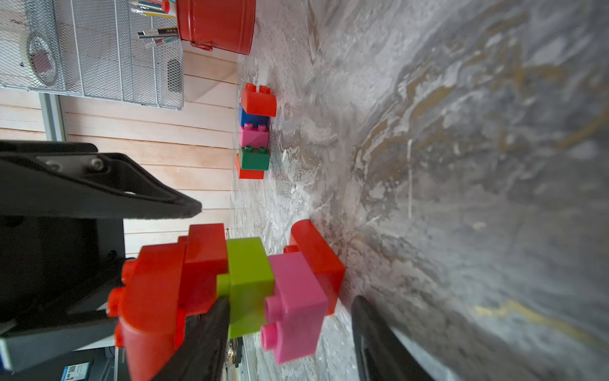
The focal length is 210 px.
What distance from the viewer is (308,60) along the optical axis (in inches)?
6.10

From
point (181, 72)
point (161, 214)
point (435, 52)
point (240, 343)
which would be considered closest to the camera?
point (435, 52)

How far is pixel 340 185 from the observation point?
0.382ft

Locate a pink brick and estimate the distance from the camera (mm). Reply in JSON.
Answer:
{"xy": [296, 303], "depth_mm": 87}

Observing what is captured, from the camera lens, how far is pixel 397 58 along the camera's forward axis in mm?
82

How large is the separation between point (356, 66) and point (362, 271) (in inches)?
3.63

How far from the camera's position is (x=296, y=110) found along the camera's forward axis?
0.177m

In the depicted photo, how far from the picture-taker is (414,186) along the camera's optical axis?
0.074 metres

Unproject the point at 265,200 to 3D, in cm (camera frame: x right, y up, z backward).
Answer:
(-3.5, -1.5, -26.9)

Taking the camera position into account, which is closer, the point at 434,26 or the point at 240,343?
the point at 434,26

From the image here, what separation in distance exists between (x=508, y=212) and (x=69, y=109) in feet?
2.661

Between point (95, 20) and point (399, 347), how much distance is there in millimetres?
678

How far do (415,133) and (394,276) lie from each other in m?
0.051

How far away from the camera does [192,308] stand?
10.2cm

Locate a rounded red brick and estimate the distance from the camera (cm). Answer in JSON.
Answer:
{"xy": [148, 297], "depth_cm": 8.4}

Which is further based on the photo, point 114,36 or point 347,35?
point 114,36

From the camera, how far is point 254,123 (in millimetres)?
254

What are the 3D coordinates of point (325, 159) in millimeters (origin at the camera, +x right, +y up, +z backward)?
(20, 16, -132)

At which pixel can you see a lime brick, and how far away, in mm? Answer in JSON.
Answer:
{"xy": [250, 280], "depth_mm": 91}

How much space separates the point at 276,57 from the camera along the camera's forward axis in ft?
0.749
